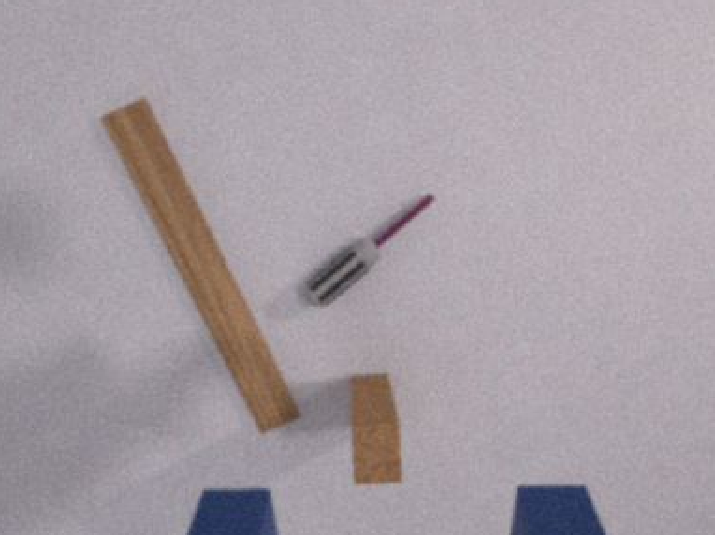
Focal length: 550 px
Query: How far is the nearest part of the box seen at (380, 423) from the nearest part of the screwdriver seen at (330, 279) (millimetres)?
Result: 41
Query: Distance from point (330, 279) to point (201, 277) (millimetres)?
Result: 67
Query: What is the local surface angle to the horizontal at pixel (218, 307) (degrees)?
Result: 0
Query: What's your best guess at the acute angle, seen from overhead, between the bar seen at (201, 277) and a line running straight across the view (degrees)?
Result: 66
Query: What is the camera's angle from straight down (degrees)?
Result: 6
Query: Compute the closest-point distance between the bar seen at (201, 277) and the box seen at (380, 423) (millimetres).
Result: 28
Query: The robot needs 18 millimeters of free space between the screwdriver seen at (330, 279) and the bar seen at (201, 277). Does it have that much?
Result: Yes.
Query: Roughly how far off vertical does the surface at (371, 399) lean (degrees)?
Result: 0
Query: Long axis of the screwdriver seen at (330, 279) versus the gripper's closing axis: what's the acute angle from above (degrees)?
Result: 39
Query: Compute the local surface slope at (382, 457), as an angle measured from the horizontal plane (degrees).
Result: 0
